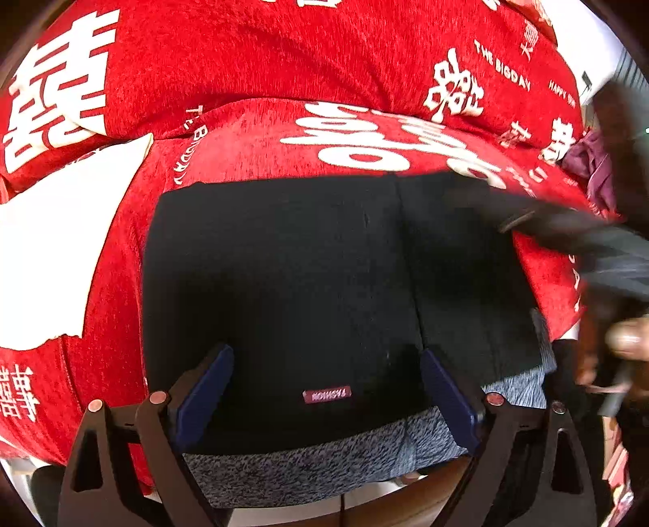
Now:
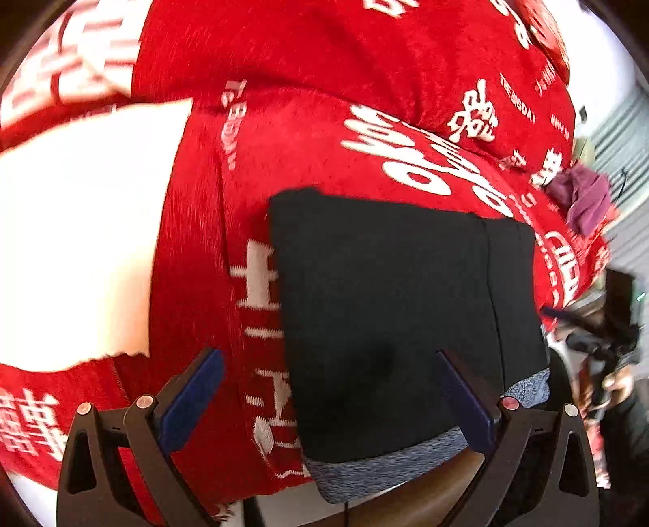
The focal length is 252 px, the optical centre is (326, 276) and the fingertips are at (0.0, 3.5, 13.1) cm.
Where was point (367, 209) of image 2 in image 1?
[245, 190]
